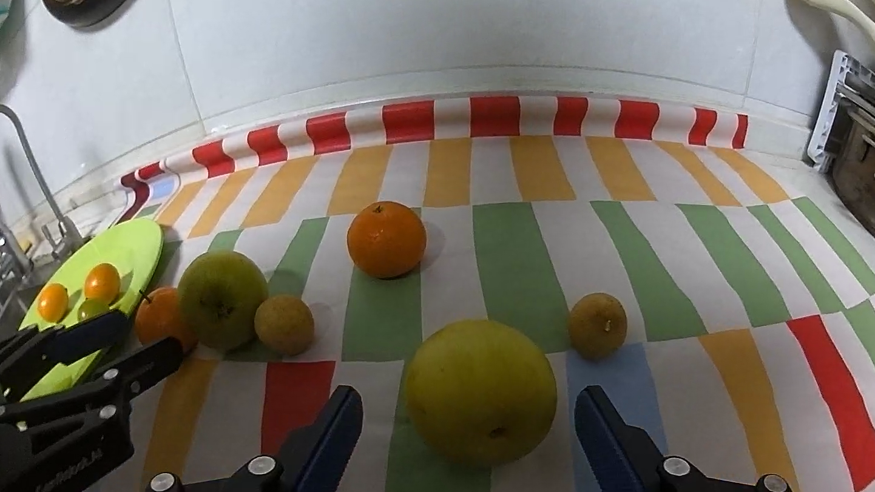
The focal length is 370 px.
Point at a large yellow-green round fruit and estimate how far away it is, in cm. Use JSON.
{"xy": [481, 390], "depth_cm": 10.1}
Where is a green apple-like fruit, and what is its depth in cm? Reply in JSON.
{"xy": [221, 289], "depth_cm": 14.3}
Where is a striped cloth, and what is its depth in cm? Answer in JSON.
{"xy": [767, 352], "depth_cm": 14.5}
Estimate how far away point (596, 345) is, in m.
0.143
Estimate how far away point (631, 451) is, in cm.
7.8
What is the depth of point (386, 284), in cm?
19.2
